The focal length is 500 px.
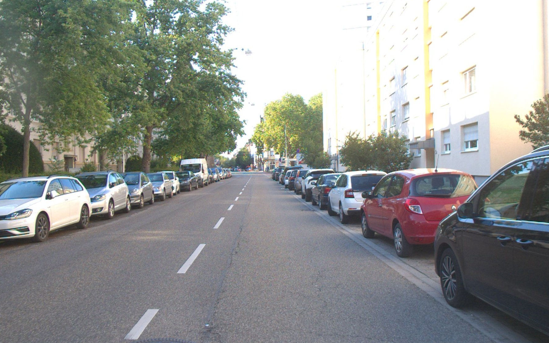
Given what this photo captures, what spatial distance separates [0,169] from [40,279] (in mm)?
20444

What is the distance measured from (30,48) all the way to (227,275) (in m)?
16.9

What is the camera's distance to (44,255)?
974 cm

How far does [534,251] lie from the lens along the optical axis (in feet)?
13.4

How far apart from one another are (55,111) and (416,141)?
83.0 feet

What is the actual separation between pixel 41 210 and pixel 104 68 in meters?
11.2

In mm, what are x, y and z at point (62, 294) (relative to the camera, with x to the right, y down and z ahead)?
(-2712, 1493, 6349)

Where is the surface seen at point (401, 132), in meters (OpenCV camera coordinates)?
(10.54, -3.06, 41.26)

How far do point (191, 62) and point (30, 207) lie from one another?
35729mm

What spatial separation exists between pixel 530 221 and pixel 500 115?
68.0 ft

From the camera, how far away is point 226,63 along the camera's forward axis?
47331mm

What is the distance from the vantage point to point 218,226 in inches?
559

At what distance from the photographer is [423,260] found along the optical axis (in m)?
8.65

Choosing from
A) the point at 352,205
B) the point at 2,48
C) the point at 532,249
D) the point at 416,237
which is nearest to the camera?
the point at 532,249

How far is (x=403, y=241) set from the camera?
897 centimetres

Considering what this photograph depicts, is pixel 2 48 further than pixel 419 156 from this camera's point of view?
No

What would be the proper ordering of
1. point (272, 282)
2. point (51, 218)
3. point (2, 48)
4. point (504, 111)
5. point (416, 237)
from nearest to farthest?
point (272, 282) < point (416, 237) < point (51, 218) < point (2, 48) < point (504, 111)

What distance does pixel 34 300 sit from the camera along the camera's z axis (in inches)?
239

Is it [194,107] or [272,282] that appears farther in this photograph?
[194,107]

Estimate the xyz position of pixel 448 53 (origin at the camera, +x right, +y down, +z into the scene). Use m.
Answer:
(10.04, -6.51, 28.70)

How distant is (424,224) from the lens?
841cm

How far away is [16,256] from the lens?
9881 mm
